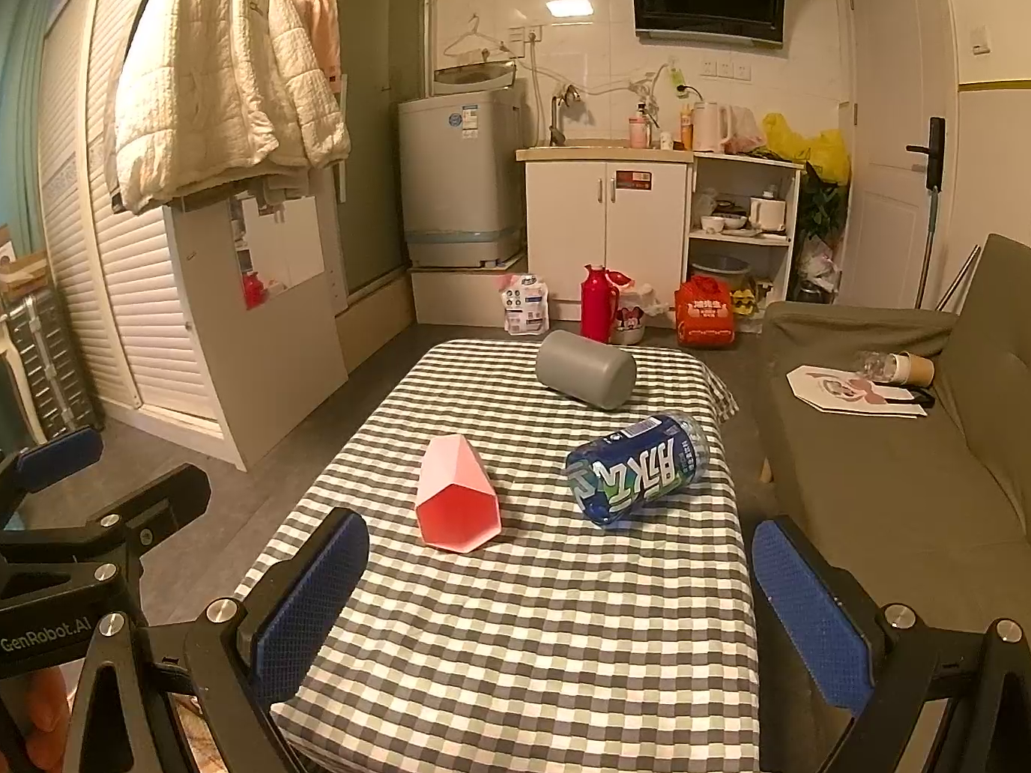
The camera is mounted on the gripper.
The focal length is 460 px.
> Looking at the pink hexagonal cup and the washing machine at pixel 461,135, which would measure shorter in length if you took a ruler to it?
The pink hexagonal cup
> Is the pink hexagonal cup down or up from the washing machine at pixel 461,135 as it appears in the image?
Down
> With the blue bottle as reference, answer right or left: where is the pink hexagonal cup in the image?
Left
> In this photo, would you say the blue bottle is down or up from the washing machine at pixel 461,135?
Down
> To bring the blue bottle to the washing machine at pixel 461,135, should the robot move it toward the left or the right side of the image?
Left
